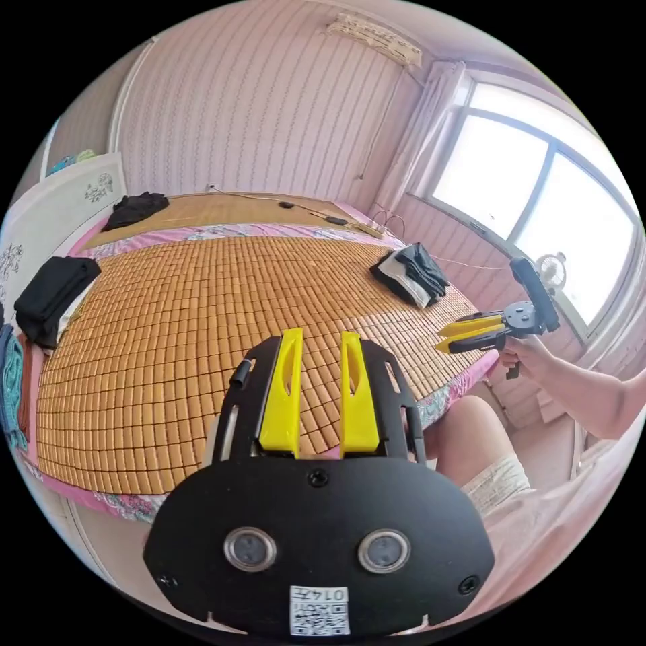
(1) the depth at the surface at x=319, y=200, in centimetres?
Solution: 186.2 cm
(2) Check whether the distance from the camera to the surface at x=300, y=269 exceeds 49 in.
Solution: no
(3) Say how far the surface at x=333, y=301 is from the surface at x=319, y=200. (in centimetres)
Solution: 181.9 cm
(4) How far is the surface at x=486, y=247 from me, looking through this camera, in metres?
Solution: 1.279 m
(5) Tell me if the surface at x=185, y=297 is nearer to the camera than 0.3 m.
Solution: no
